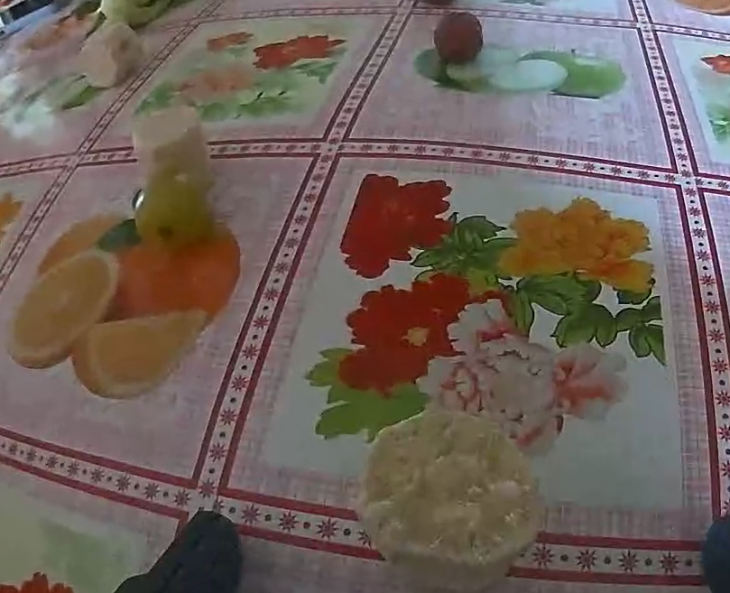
The estimated depth of the point at (179, 336) from the camera is 153 millimeters.
As far as I can tell, the point at (517, 560) is 102 millimeters from the camera.
As for the point at (238, 162) and the point at (563, 412), the farther away is the point at (238, 162).
Measured from the camera, the point at (316, 579) is 107 millimeters away.
The image puts the point at (320, 582) at a depth of 107 millimeters.
